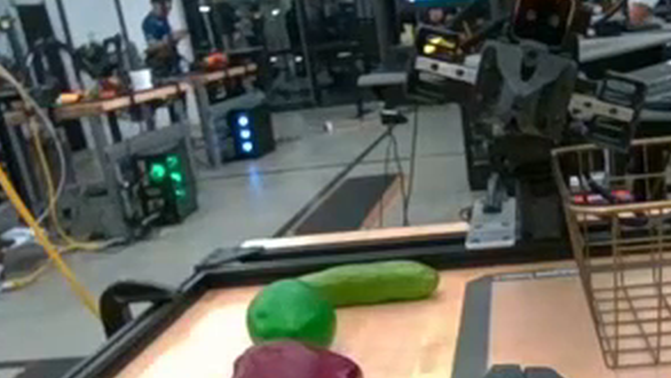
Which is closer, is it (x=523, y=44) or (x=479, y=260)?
(x=523, y=44)

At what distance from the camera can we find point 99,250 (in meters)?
4.55

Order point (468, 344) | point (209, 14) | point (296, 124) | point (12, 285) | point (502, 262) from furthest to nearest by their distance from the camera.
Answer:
point (296, 124) > point (209, 14) > point (12, 285) > point (502, 262) > point (468, 344)

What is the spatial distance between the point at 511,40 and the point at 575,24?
5.2 centimetres

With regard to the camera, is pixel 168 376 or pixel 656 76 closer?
pixel 168 376

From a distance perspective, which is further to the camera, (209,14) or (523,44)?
(209,14)

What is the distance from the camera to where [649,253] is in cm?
68.7

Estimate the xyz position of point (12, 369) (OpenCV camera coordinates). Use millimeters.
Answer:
(-1207, 694, 2956)

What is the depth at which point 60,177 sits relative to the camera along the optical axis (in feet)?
16.37

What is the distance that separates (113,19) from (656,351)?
601.4 cm

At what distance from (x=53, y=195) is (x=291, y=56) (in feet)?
7.16

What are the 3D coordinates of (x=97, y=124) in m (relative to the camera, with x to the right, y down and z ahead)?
(-1.426, -0.373, 4.901)

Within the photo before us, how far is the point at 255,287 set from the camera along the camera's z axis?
794 mm

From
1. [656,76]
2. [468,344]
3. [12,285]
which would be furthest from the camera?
[12,285]

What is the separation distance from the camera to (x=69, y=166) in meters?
5.01

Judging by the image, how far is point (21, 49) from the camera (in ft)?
15.50

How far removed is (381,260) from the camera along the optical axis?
0.78m

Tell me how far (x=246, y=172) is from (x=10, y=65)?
189.8 cm

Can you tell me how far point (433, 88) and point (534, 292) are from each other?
0.21 m

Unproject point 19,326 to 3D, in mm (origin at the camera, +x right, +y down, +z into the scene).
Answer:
(-1381, 621, 3482)

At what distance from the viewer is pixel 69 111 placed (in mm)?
4836

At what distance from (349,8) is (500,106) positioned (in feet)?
18.57

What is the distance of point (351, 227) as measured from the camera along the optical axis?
4123 millimetres
